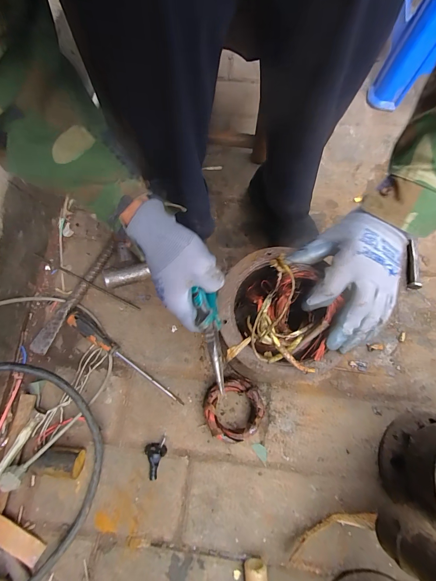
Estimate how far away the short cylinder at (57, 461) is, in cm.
45.0
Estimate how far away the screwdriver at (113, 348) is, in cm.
50.5
